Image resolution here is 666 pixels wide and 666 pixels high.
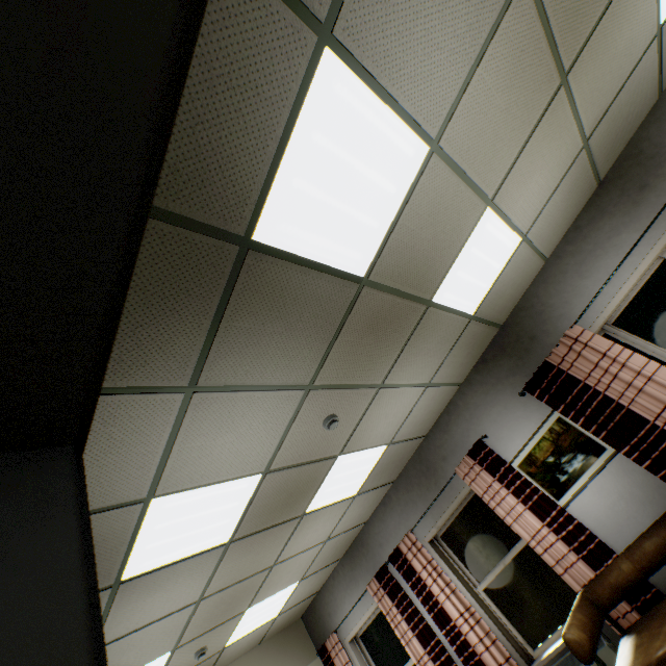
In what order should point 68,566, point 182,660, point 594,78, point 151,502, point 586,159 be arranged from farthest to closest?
point 182,660, point 586,159, point 594,78, point 151,502, point 68,566

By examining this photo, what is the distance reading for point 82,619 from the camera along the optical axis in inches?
13.3

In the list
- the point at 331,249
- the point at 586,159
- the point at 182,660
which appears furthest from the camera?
the point at 182,660

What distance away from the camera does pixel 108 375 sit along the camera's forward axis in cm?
175

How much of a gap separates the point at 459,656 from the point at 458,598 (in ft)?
2.25

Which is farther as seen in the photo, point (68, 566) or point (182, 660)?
point (182, 660)

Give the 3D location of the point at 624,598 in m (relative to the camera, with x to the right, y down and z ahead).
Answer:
(2.98, 2.71, 3.39)

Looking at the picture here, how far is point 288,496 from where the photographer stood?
3.66m

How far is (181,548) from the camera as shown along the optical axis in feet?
9.84

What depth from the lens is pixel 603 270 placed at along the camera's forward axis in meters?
3.90

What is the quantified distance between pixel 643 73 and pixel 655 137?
2.65ft

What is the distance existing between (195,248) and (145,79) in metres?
1.44

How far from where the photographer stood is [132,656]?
3.54 m

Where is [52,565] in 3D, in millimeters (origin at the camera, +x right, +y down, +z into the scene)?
(-306, 254, 363)

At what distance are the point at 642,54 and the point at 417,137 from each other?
2.87 m

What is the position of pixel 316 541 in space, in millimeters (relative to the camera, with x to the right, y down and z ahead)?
(-239, 3094, 4938)

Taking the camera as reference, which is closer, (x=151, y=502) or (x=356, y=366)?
(x=151, y=502)

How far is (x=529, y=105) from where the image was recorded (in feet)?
8.31

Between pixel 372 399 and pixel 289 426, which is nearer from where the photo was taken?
pixel 289 426

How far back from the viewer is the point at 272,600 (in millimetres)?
5191

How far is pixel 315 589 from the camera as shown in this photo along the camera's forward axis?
6.30 meters

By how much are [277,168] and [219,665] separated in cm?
737

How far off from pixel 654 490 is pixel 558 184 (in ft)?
10.8
